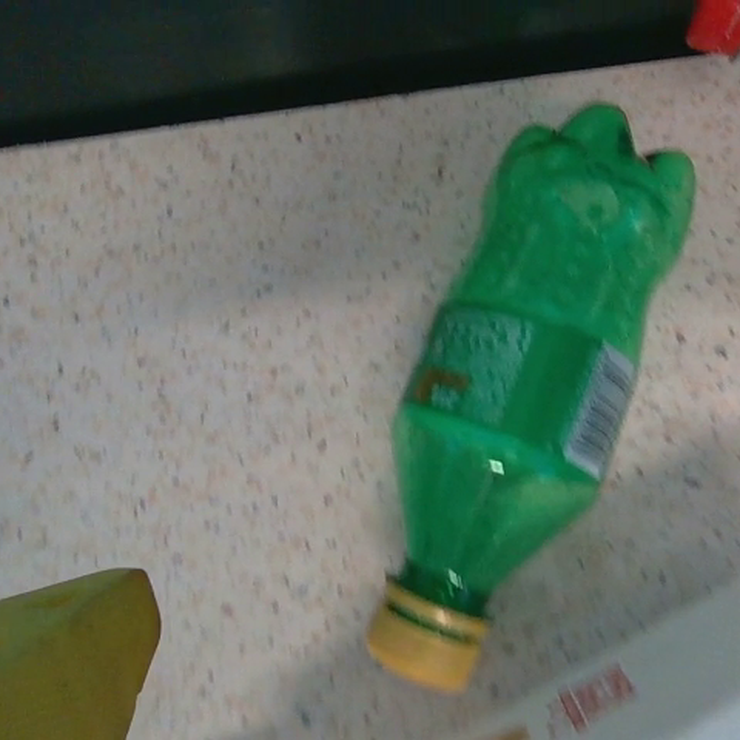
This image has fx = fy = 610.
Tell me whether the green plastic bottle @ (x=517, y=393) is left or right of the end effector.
Going by the photo, right.

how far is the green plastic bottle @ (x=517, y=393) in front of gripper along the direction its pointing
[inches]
Looks like 2.4 in.

